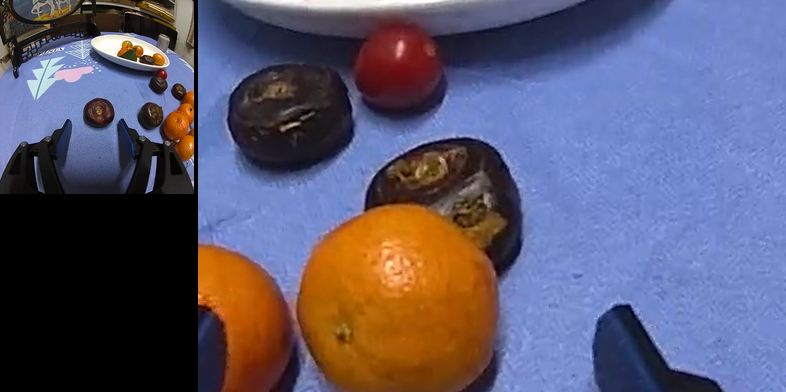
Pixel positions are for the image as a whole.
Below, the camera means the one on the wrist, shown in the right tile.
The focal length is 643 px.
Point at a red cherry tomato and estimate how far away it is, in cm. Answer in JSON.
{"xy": [399, 68], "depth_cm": 21.0}
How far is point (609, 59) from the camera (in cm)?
22.8
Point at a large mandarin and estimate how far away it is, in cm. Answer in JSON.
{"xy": [399, 308], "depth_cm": 12.7}
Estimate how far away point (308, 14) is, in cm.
22.2
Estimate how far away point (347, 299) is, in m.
0.130
